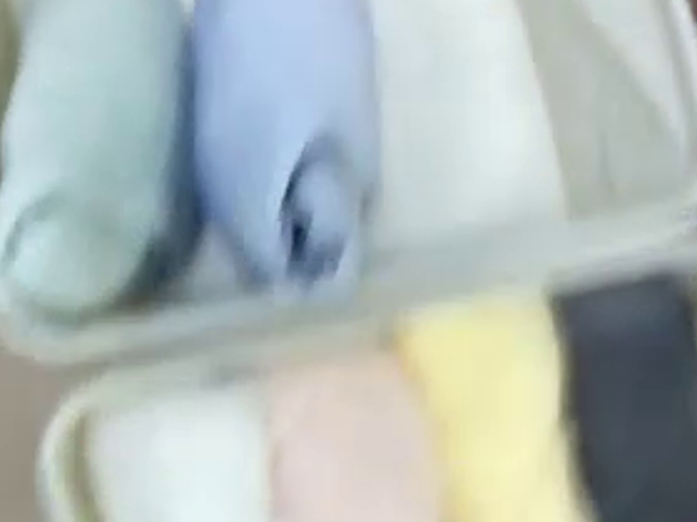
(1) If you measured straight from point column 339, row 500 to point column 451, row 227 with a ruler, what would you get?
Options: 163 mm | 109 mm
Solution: 163 mm
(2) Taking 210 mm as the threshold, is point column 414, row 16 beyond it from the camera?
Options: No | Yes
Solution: Yes
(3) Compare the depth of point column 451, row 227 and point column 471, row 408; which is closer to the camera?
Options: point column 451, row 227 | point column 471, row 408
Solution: point column 471, row 408
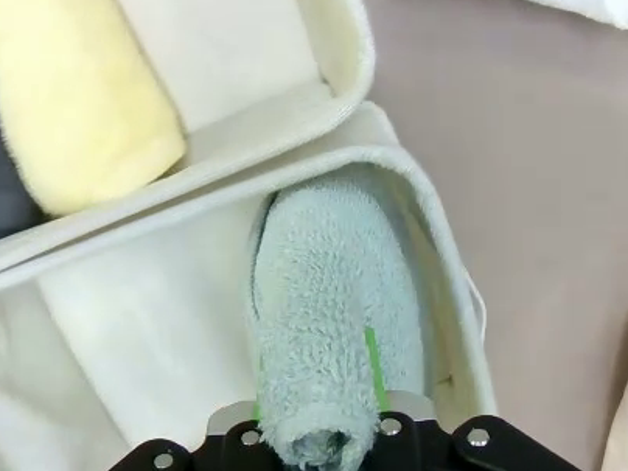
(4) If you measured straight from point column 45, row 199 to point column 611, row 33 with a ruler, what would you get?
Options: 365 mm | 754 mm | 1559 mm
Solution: 365 mm
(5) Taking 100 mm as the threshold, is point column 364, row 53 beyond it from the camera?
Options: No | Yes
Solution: Yes
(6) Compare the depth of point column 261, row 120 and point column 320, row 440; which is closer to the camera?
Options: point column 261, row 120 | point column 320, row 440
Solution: point column 320, row 440
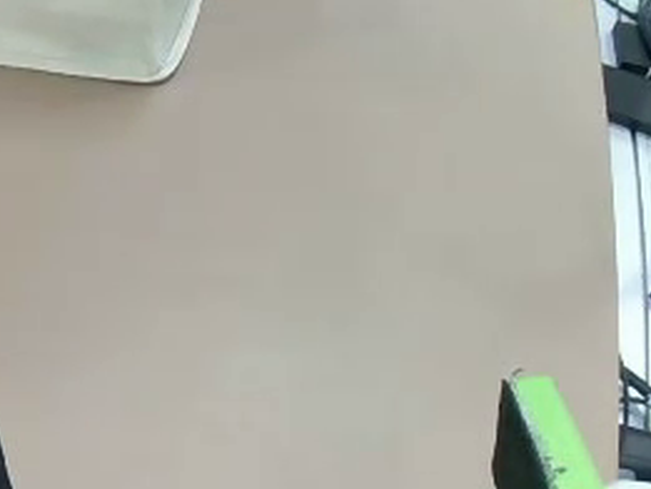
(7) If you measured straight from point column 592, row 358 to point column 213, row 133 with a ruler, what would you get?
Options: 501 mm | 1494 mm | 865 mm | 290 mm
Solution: 290 mm
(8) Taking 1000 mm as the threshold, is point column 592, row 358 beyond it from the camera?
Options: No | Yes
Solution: No
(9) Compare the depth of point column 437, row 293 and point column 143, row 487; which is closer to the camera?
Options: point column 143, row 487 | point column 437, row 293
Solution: point column 143, row 487
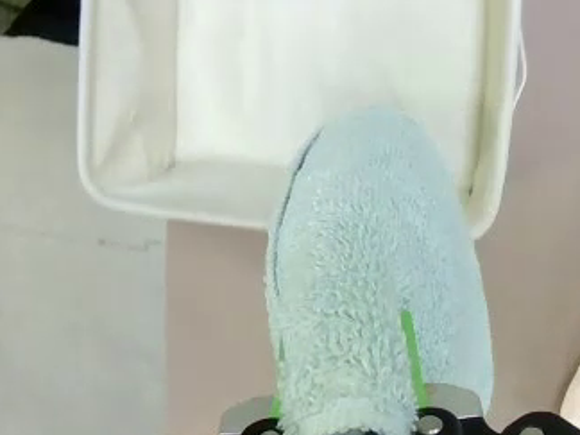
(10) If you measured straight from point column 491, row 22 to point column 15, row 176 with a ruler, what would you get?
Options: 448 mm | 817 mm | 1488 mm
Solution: 1488 mm
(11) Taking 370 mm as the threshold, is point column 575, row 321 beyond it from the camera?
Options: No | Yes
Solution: Yes
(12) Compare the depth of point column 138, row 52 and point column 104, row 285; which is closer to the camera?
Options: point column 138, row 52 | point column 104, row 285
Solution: point column 138, row 52
